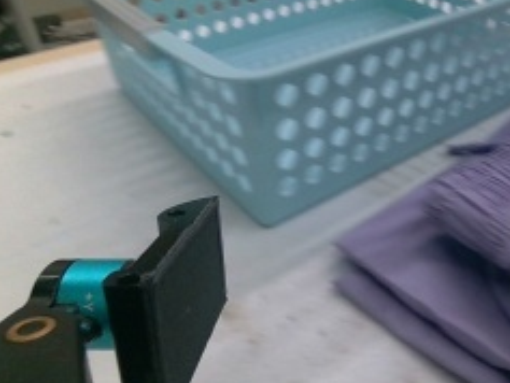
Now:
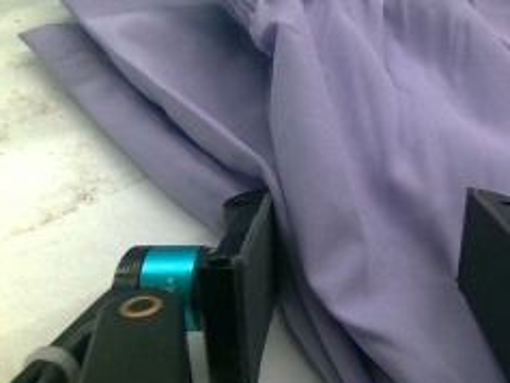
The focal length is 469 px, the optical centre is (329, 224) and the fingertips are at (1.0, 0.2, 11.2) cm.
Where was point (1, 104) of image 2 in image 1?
[333, 326]
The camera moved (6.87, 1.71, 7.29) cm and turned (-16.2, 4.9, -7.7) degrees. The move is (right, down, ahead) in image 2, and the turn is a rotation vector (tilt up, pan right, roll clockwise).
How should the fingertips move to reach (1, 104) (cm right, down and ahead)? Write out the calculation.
Match in image 1: (333, 326)
Lens distortion: small
With the camera's turn undone = (333, 326) rotated by (16.2, -4.9, 7.7) degrees = (288, 189)
Parallax in x = 288 - 1 = 287 px
Pixels from centre = 288 - 329 = -41 px
Depth = (focal length * move right - pixels from centre * move ahead) / parallax = (469 * 6.87 - (-41) * 7.29) / 287 = (3222.03 - (-298.89)) / 287 = 3520.92 / 287 = 12.3 cm
Right of the camera = (x - centre x) * depth / focal length = (1 - 329) * 12.3 / 469 = -8.6 cm
Down from the camera = (y - centre y) * depth / focal length = (104 - 224) * 12.3 / 469 = -3.1 cm
Offset = (right, down, depth) - fingertips = (-8.6, -3.1, 12.3) - (1.0, 0.2, 11.2) = (-9.6, -3.3, 1.1) cm
Would the fingertips close on that exact spot? no
